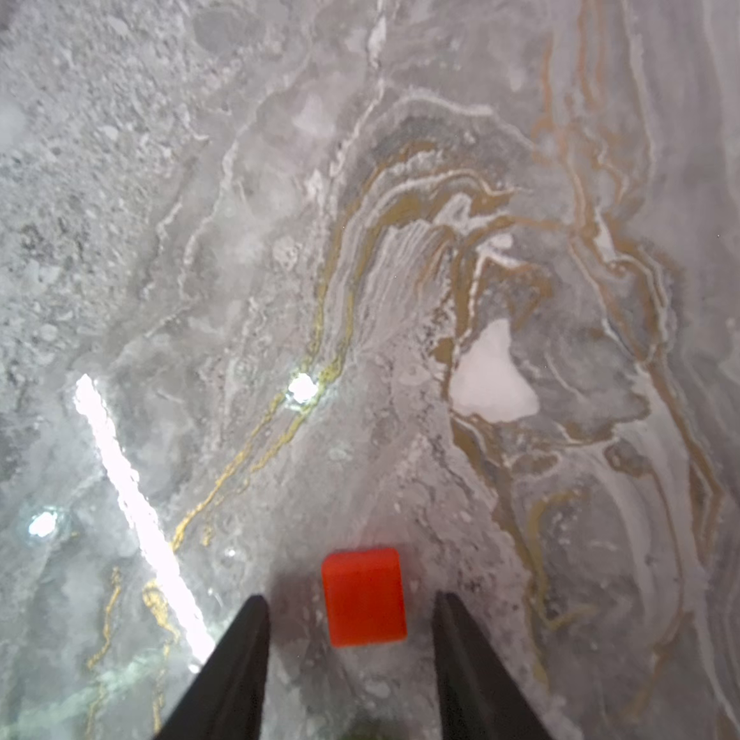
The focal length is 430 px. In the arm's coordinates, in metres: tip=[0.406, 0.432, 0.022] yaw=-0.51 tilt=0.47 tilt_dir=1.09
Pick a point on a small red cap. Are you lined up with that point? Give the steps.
Small red cap: pixel (364, 595)
Spot straight below the gripper: (349, 620)
Gap right in the picture ≈ 0.003 m
Gap up in the picture ≈ 0.006 m
Picture right, in the arm's axes = (cos(yaw), sin(yaw)) = (cos(-0.51), sin(-0.51)) = (0.873, -0.488)
Picture up, in the arm's axes = (-sin(yaw), cos(yaw)) = (0.488, 0.873)
Move = gap right · picture right + gap up · picture up = 0.003 · (0.873, -0.488) + 0.006 · (0.488, 0.873) = (0.006, 0.004) m
New position = tip + move = (0.406, 0.432) + (0.006, 0.004) = (0.412, 0.436) m
Distance to move = √(0.006² + 0.004²) = 0.007 m
Lined up (within 0.02 m)? 0.007 < 0.02, so yes
